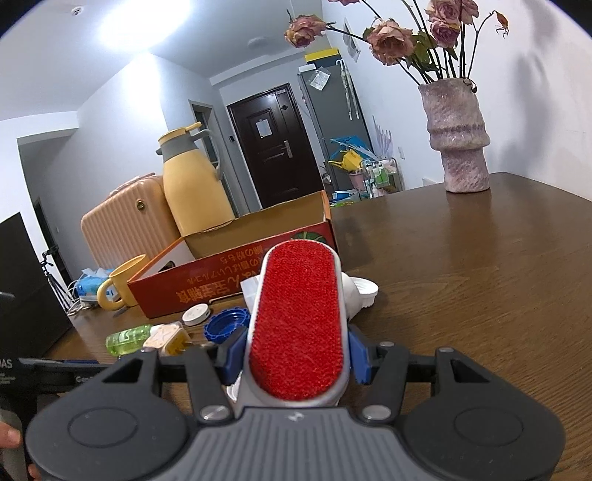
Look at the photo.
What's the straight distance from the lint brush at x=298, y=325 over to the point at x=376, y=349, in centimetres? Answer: 4.3 centimetres.
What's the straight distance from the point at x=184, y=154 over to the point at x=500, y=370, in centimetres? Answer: 65.3 centimetres.
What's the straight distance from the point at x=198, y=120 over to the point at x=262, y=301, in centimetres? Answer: 410.2 centimetres.
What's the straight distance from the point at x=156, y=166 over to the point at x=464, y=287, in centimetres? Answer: 309.4 centimetres.
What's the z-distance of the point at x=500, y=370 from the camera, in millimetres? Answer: 142 millimetres.
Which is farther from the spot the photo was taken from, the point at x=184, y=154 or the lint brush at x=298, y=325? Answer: The point at x=184, y=154.
